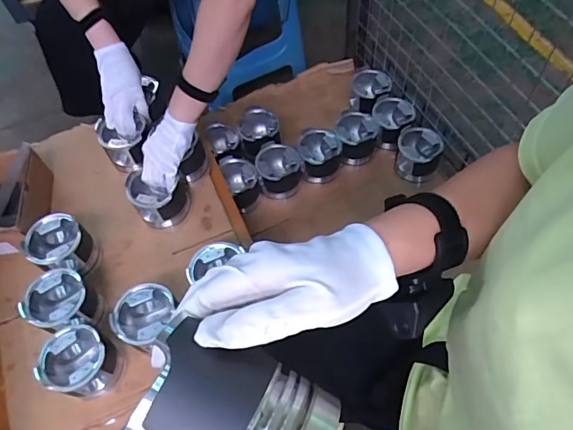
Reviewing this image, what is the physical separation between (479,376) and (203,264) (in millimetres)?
531

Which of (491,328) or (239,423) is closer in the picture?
(239,423)

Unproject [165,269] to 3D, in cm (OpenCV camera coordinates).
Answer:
(-22.4, 10.1, 85.9)

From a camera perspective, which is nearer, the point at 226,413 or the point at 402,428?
the point at 226,413

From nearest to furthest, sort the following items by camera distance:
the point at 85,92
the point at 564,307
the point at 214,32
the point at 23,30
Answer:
the point at 564,307, the point at 214,32, the point at 85,92, the point at 23,30

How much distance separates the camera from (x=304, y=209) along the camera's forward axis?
3.353 ft

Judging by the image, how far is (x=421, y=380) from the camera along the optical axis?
1.486ft

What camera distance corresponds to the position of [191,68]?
30.45 inches

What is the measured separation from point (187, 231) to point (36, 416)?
15.26 inches

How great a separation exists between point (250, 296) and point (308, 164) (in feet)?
2.498

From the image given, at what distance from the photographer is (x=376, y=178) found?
1.050 m

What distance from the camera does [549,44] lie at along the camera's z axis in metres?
1.500

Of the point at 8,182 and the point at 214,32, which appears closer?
the point at 214,32

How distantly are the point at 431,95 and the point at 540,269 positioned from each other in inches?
32.18

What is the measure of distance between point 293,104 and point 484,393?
0.979 metres

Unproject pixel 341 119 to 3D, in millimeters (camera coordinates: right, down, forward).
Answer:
(124, -217, 1038)

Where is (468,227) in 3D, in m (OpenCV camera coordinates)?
(0.137, 0.009, 0.345)

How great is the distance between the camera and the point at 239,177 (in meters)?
1.025

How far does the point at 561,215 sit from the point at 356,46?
1.042m

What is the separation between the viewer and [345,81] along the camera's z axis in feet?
3.990

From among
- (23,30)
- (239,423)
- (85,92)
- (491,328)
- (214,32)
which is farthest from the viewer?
(23,30)

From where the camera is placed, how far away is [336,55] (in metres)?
2.009

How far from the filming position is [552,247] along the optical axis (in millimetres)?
238
